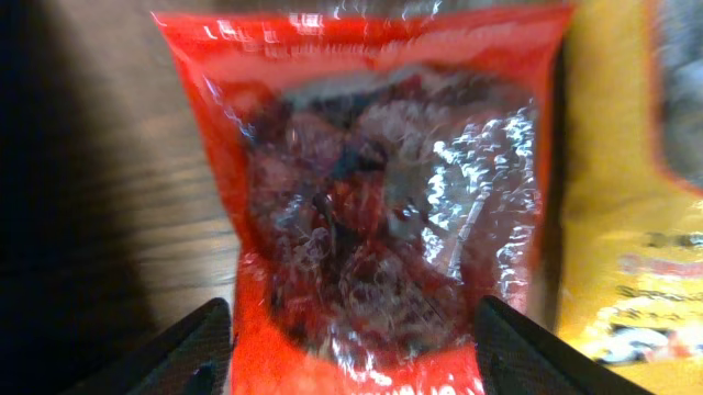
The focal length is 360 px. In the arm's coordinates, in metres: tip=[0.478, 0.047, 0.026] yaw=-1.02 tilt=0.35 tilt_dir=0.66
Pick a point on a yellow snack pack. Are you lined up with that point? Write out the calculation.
Yellow snack pack: at (631, 314)
Going straight down, the gripper lands at: (347, 326)
Gap right in the picture ≈ 0.082 m
Gap up in the picture ≈ 0.001 m
Picture right, in the arm's axes = (cos(yaw), sin(yaw)) = (cos(-1.02), sin(-1.02)) = (0.523, -0.852)
Picture up, in the arm's axes = (-sin(yaw), cos(yaw)) = (0.852, 0.523)
Move = gap right * picture right + gap up * picture up = 0.082 * (0.523, -0.852) + 0.001 * (0.852, 0.523) = (0.044, -0.069) m
Target = tip + move = (0.478, 0.047) + (0.044, -0.069) = (0.522, -0.022) m
Length of the move = sqrt(0.044^2 + (-0.069)^2) = 0.082 m
Lined up (within 0.02 m)? 0.082 >= 0.02, so no
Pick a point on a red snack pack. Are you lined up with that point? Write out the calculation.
Red snack pack: at (375, 119)
Going straight down, the gripper lands at: (347, 326)
Gap right in the picture ≈ 0.007 m
Gap up in the picture ≈ 0.055 m
Picture right, in the arm's axes = (cos(yaw), sin(yaw)) = (cos(-1.02), sin(-1.02)) = (0.523, -0.852)
Picture up, in the arm's axes = (-sin(yaw), cos(yaw)) = (0.852, 0.523)
Move = gap right * picture right + gap up * picture up = 0.007 * (0.523, -0.852) + 0.055 * (0.852, 0.523) = (0.051, 0.023) m
Target = tip + move = (0.478, 0.047) + (0.051, 0.023) = (0.529, 0.070) m
Length of the move = sqrt(0.051^2 + 0.023^2) = 0.056 m
Lined up (within 0.02 m)? 0.056 >= 0.02, so no
